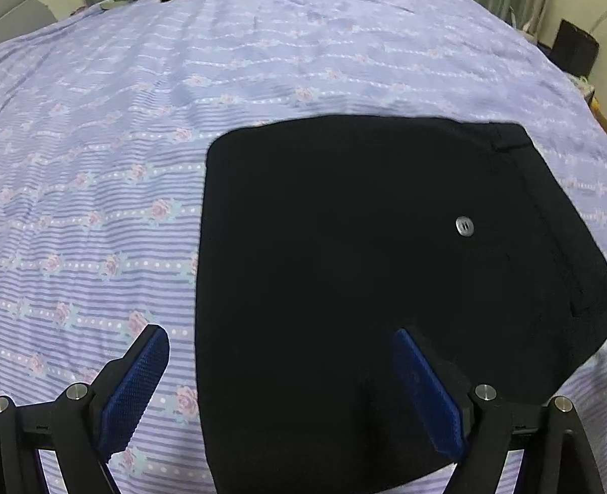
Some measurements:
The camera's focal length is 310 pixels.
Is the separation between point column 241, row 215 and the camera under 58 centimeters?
Yes
